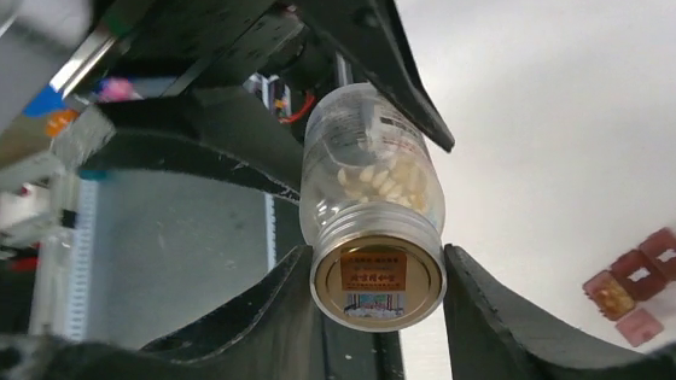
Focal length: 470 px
sideways move to the containers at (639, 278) = right by 8.4 in
fingertips to the cap = 0.7 in
the containers approach-axis distance ahead of gripper = 4.6 in
